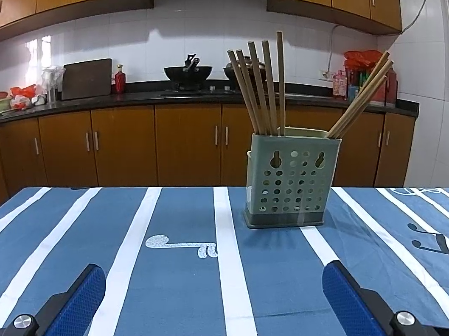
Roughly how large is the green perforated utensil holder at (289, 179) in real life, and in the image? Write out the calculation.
Physical size ≈ 15.6 cm
Edges: (289, 226), (296, 128)
Size in pixels = √((296 - 289)² + (226 - 128)²) = 98 px
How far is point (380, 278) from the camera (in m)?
0.271
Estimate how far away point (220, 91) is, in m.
1.528
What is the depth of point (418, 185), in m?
1.597
